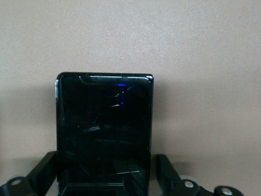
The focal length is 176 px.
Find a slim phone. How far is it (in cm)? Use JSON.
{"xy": [103, 135], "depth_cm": 12.7}
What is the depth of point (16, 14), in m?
0.131
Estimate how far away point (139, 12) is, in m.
0.128
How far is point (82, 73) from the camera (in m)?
0.123
